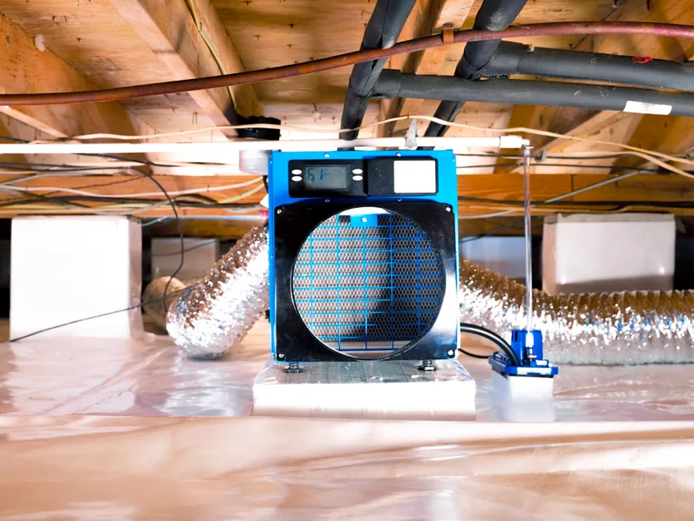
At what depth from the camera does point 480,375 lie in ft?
4.72

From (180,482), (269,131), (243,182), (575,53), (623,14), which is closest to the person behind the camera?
(180,482)

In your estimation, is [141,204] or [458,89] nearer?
[458,89]

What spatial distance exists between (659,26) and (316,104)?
4.62 ft

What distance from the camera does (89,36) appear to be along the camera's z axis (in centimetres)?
147

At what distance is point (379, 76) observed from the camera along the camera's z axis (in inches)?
42.6

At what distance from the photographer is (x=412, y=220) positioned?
1034 millimetres

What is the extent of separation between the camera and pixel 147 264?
3240 mm

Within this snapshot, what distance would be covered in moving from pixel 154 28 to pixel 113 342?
1.30 meters

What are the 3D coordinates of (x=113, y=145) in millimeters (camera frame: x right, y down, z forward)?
(-516, -255, 1264)

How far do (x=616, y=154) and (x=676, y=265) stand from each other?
67.6 inches

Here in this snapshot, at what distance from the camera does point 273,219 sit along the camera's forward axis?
105 cm

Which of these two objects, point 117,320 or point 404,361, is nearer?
point 404,361

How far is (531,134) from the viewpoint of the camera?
205cm

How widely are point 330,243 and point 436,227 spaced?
0.65ft

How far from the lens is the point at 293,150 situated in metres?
1.14

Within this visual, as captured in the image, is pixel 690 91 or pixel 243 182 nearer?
pixel 690 91

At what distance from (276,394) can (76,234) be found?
4.99 feet

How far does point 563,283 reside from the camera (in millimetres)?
2022

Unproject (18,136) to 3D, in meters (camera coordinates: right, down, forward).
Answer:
(-1.22, -0.46, 2.13)

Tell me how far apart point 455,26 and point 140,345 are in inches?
58.8

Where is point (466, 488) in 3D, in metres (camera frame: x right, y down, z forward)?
(0.16, 0.30, 0.73)

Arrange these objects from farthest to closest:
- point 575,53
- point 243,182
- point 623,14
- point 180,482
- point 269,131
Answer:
point 243,182, point 269,131, point 623,14, point 575,53, point 180,482
